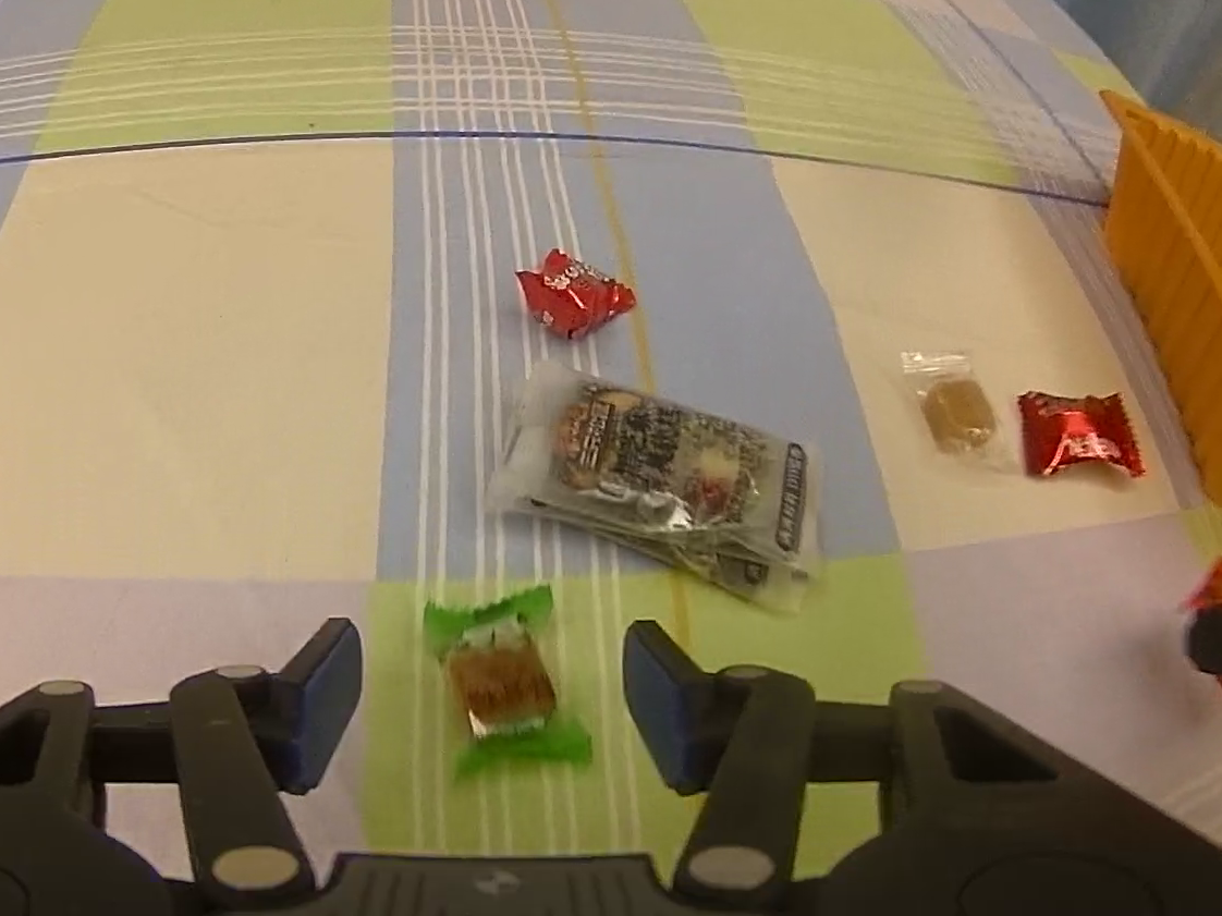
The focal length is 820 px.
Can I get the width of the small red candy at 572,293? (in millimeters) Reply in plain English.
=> The physical width of the small red candy at 572,293 comes out to 30 mm.
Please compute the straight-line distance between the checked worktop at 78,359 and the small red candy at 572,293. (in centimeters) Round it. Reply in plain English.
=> The 3D distance between the checked worktop at 78,359 and the small red candy at 572,293 comes to 15 cm.
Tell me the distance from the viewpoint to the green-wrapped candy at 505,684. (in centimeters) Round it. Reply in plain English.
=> From where the picture was taken, the green-wrapped candy at 505,684 is about 17 cm away.
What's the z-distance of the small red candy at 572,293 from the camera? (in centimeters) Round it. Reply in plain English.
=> Relative to the camera, the small red candy at 572,293 sits at a depth of 23 cm.
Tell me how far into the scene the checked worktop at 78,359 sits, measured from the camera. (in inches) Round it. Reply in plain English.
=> From the viewpoint of this photo, the checked worktop at 78,359 is 9 in away.
